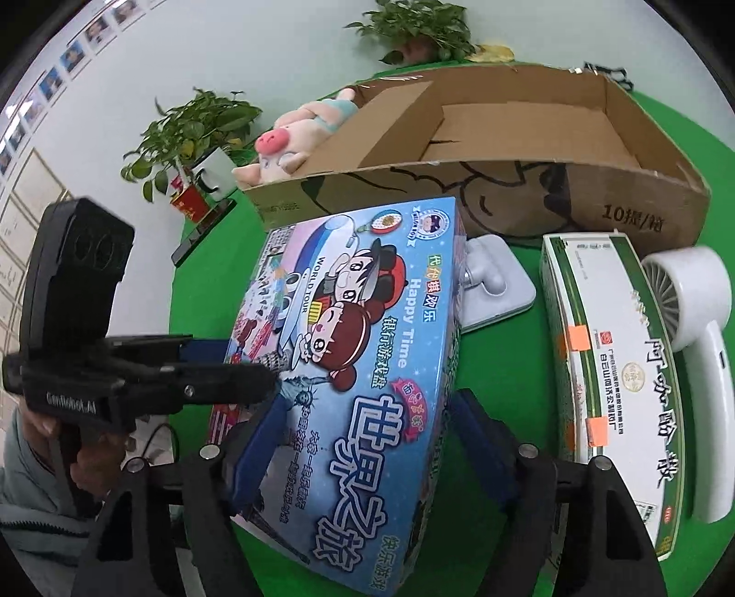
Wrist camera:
Operator: Next: the spot at (311,312) or the spot at (380,139), which is closer to the camera?
[1] the spot at (380,139)
[2] the spot at (311,312)
Robot: 2
Operator: depth of the spot at (408,501)
[1] 14.1 inches
[2] 8.7 inches
[3] 3.4 inches
[4] 5.4 inches
Robot: 3
Operator: Can you estimate how far the spot at (568,285) is from the spot at (315,485)?
[1] 14.3 inches
[2] 6.0 inches
[3] 3.9 inches
[4] 9.3 inches
Robot: 2
Operator: Estimate the true distance between the spot at (241,245) and the spot at (408,501).
[1] 14.5 inches
[2] 4.2 inches
[3] 7.8 inches
Robot: 1
Operator: Is the spot at (315,485) less than 1.7 inches away from where the picture was taken?
[1] No
[2] Yes
Robot: 1
